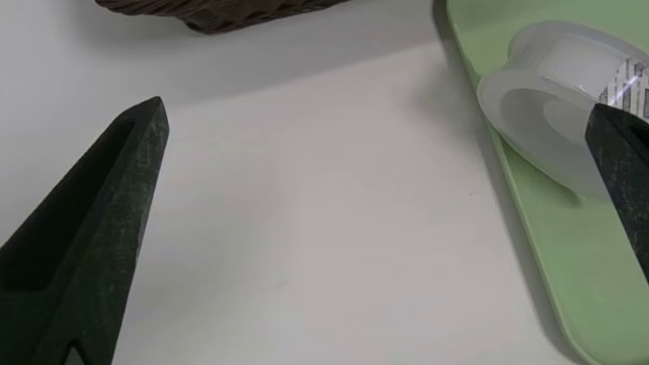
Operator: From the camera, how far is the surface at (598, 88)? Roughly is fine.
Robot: 10 in
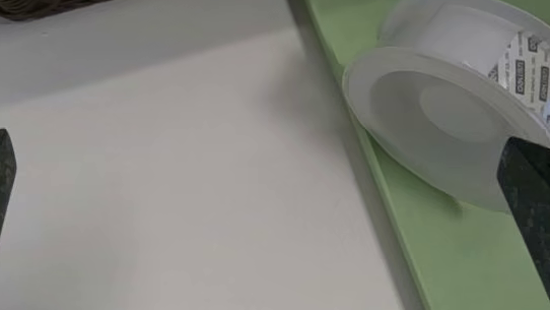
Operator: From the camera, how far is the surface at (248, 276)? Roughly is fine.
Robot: 13 in
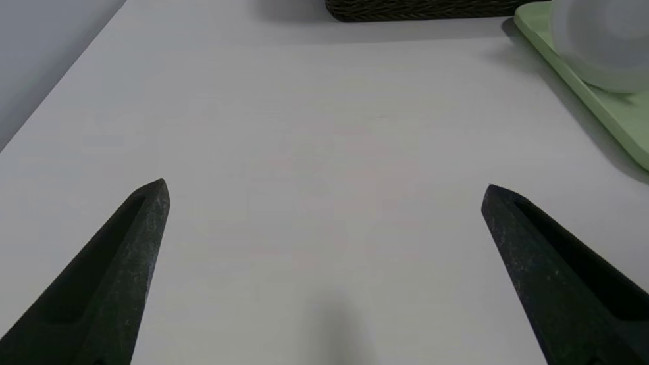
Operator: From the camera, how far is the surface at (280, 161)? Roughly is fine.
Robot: 11 in
